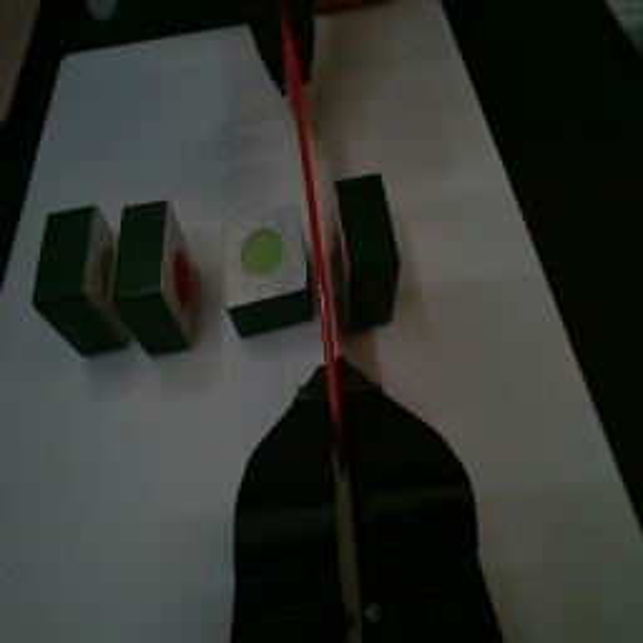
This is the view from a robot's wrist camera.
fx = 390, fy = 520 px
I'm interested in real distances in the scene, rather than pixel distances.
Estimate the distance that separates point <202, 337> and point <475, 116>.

17.0 cm

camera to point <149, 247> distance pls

14.4 cm

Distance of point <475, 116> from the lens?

21.3 cm

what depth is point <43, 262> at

14.6 cm

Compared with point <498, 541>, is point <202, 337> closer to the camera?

nope

